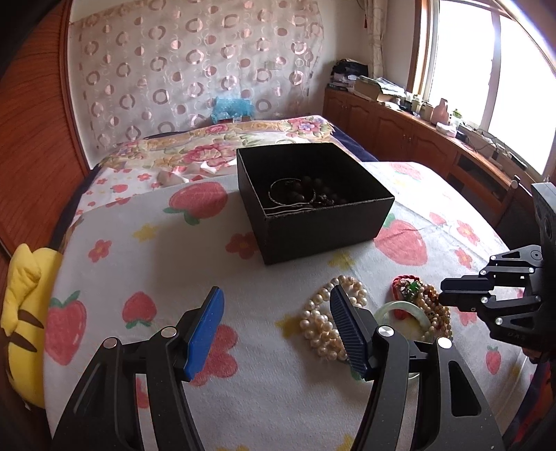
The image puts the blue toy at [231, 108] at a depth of 164.4 cm.
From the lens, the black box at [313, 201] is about 23.6 cm away.
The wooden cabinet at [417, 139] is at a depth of 110.4 cm.
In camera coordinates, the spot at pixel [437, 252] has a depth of 20.8 cm.
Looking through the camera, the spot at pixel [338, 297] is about 10.2 cm away.
